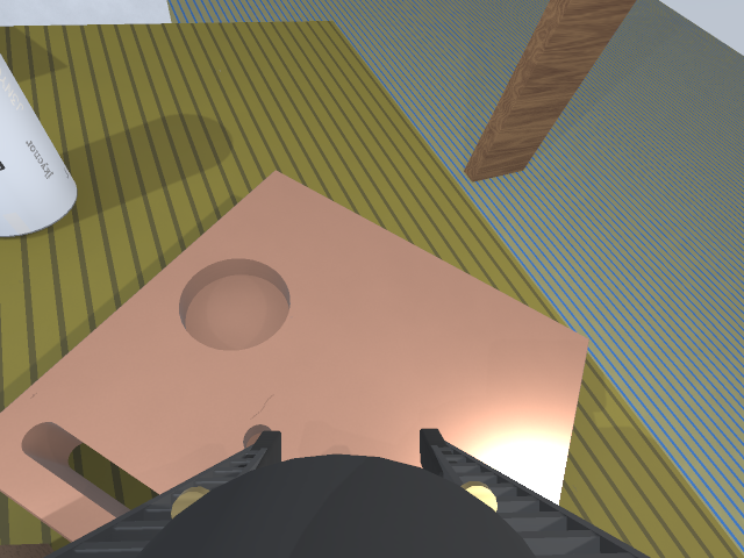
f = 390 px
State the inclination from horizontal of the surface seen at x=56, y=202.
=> About 90 deg
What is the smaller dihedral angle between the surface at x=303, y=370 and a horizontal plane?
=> About 0 deg
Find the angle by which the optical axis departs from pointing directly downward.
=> About 35 deg
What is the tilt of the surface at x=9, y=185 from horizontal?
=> About 90 deg
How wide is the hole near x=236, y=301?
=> About 5 cm
